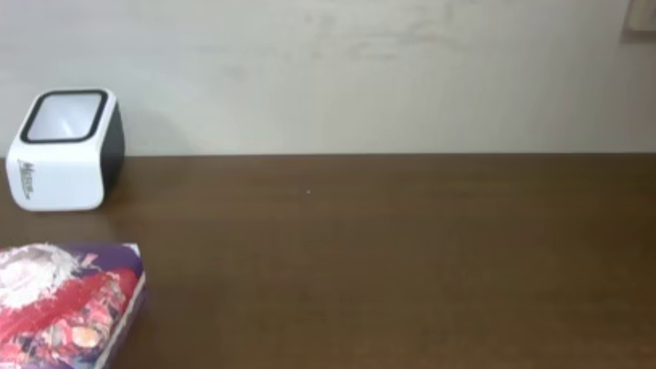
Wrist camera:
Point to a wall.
(361,24)

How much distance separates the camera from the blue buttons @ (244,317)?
not in this picture

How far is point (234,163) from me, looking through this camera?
609 mm

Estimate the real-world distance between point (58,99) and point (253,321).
347 mm

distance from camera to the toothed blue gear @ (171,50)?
no toothed blue gear visible

